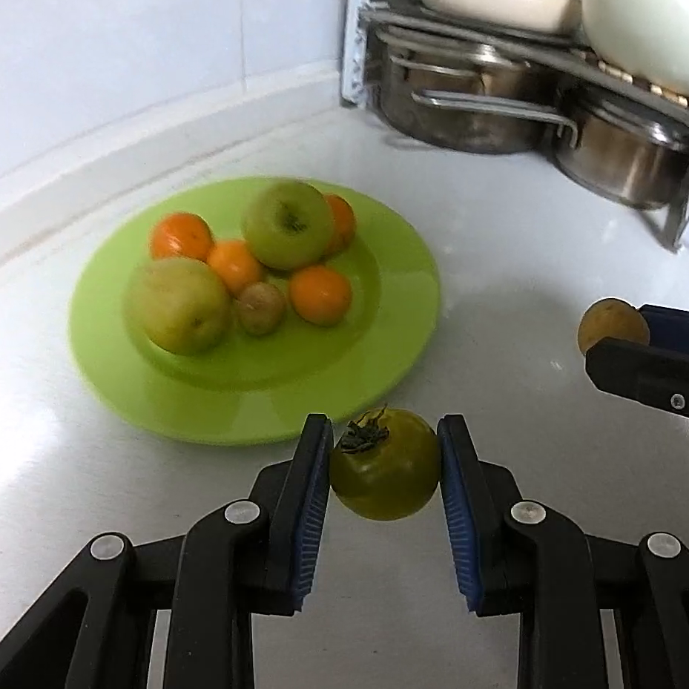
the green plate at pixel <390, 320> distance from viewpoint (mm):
246
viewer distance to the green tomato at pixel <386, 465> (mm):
103
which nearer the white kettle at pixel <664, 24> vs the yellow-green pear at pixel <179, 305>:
yellow-green pear
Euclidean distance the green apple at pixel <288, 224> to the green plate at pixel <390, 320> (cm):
7.4
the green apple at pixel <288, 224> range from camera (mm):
225
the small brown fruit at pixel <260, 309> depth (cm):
22.7
